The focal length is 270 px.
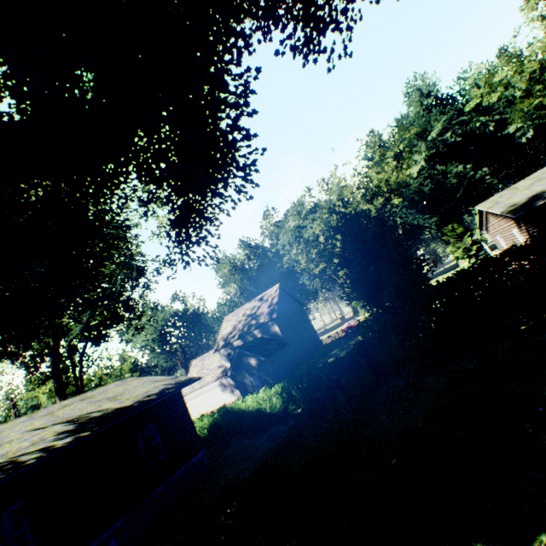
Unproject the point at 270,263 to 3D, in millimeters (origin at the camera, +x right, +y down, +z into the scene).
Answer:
(-869, -2855, 79438)

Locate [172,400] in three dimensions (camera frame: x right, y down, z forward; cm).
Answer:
(-536, 682, 1459)

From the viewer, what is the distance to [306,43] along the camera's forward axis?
30.1 ft

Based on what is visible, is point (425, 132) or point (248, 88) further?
point (425, 132)

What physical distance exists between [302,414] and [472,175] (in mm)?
60395

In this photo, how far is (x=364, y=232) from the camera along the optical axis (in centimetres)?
1317

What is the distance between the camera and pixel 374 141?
209ft

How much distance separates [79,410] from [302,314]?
1237 inches

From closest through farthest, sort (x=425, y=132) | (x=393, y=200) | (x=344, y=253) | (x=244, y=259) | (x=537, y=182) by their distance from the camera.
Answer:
(x=344, y=253) → (x=537, y=182) → (x=393, y=200) → (x=425, y=132) → (x=244, y=259)

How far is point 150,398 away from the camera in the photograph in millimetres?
12820

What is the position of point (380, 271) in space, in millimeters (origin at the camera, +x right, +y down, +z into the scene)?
(5432, -64, 13742)

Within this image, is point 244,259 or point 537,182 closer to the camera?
point 537,182

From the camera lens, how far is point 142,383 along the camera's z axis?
16.0m

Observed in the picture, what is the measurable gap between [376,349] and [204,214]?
11602mm

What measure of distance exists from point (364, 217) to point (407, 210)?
2309 inches

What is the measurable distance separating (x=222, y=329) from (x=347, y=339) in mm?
18557

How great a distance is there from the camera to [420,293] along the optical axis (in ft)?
40.6

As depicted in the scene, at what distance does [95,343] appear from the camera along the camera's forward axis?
77.1 feet

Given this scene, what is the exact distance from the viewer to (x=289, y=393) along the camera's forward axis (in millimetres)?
17328

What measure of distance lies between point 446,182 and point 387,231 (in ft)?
165

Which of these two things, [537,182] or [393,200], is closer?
[537,182]

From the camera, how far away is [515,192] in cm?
2166

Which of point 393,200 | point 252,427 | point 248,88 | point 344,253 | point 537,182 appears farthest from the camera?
point 393,200
